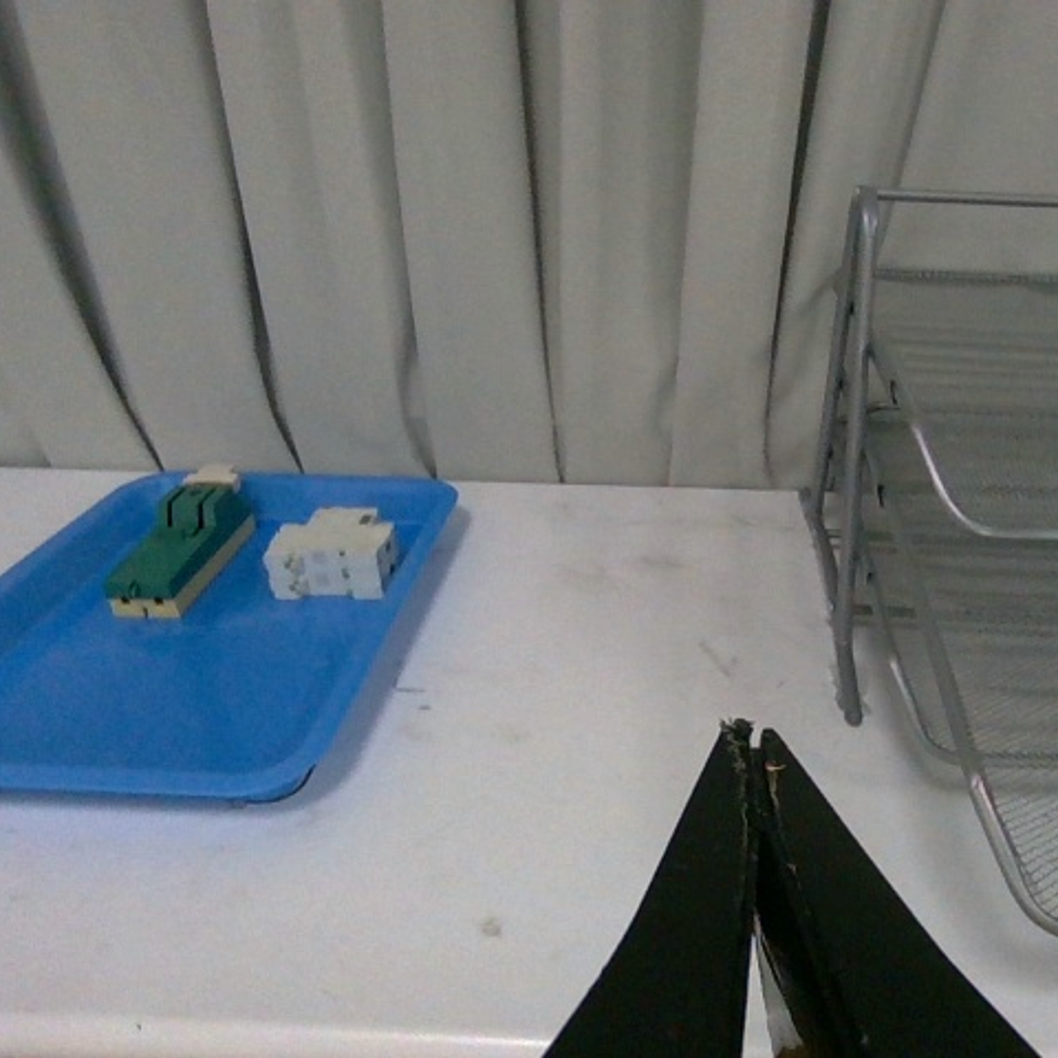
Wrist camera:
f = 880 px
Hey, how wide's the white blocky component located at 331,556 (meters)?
0.085 m

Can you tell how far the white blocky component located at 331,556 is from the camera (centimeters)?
58.4 cm

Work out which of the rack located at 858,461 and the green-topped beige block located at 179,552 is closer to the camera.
the rack

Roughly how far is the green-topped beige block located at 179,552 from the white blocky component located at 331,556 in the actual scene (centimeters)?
11.0 cm

